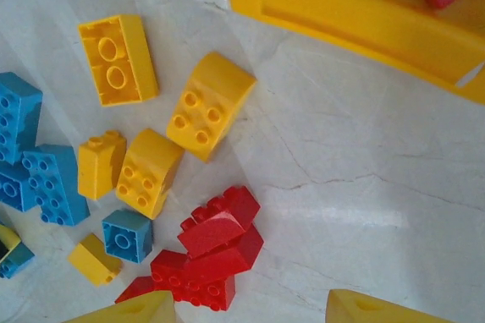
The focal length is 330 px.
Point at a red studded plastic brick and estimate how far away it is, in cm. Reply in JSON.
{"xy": [215, 223], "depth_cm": 20.5}
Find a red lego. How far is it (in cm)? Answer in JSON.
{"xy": [234, 257], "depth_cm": 21.2}
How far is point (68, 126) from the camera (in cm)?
25.4
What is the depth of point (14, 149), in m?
0.26
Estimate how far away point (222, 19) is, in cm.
18.6
